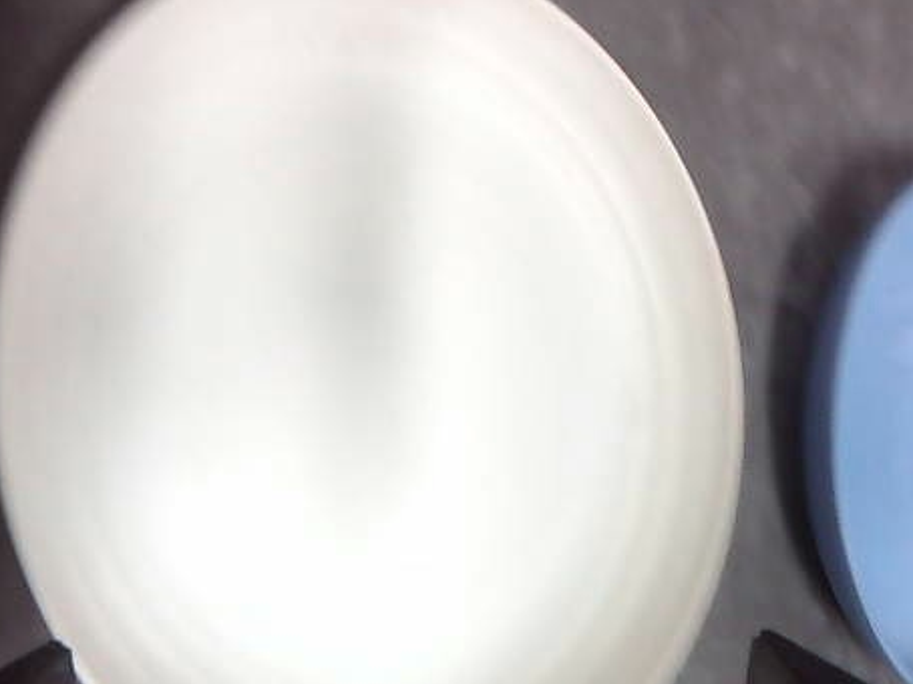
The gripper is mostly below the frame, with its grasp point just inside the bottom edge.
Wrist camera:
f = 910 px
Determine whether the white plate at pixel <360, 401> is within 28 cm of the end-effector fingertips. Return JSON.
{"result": true}
